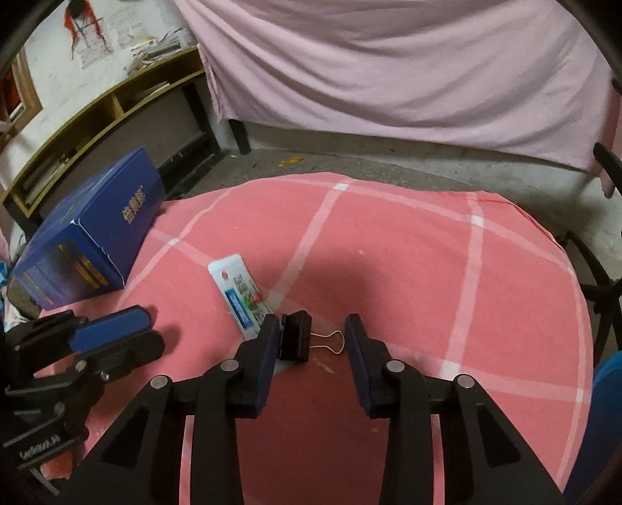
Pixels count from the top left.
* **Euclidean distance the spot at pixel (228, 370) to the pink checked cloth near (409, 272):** 10.6 centimeters
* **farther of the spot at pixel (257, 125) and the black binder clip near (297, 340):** the spot at pixel (257, 125)
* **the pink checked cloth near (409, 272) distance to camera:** 12.8 centimeters
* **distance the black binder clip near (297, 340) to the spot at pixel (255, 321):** 2.8 centimeters
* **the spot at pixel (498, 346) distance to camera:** 9.0 centimeters
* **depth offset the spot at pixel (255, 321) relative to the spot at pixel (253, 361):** 4.6 centimeters
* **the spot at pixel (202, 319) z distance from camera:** 13.0 centimeters
